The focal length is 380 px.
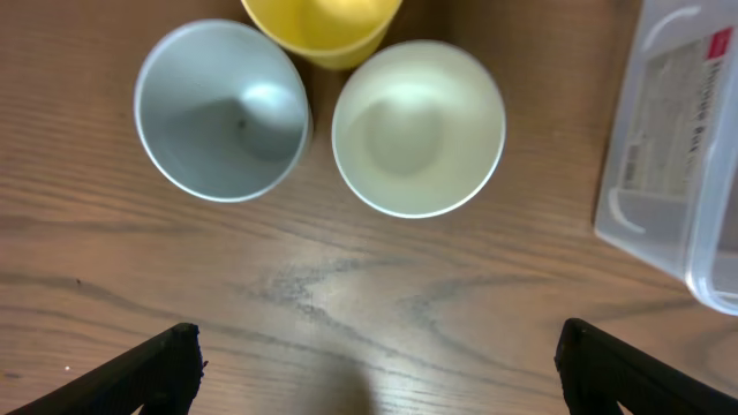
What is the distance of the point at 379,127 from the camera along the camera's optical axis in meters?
0.246

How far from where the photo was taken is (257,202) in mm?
254

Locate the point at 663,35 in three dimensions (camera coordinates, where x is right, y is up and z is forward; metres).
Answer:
(0.165, 0.098, 0.210)

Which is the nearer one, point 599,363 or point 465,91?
point 599,363

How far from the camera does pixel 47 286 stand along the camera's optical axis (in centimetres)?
26.3

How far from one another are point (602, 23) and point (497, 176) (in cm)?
11.7

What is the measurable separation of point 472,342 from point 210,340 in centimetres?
19.0

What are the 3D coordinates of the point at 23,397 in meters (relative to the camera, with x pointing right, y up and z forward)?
(-0.258, -0.140, 0.276)

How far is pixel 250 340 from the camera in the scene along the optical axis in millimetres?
270

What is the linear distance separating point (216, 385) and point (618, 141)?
1.068ft

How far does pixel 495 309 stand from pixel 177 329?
0.228m

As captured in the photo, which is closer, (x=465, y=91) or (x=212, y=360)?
(x=465, y=91)

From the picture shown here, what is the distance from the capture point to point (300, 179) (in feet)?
0.828

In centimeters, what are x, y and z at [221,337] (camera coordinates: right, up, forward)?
(-10.8, -9.3, 27.0)

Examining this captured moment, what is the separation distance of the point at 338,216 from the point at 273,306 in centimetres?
8.0

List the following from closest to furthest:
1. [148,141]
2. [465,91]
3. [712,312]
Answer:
[148,141], [465,91], [712,312]

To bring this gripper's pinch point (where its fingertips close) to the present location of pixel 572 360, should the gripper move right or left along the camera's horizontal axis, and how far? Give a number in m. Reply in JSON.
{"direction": "right", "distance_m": 0.046}

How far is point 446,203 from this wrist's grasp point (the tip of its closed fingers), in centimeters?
9.9

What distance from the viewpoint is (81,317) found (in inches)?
10.50

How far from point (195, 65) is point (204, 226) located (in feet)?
0.376

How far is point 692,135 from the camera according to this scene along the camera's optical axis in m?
0.174

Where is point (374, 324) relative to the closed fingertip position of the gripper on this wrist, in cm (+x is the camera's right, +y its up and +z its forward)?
(0.3, -5.0, 17.4)

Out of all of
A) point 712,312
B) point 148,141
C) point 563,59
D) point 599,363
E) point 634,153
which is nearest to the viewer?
point 599,363

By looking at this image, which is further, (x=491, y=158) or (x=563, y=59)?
(x=563, y=59)

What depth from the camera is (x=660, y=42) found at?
21.1 centimetres

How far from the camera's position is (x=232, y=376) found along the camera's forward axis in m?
0.275

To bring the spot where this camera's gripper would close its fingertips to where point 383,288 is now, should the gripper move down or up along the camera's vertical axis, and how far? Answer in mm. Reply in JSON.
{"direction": "down", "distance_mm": 23}
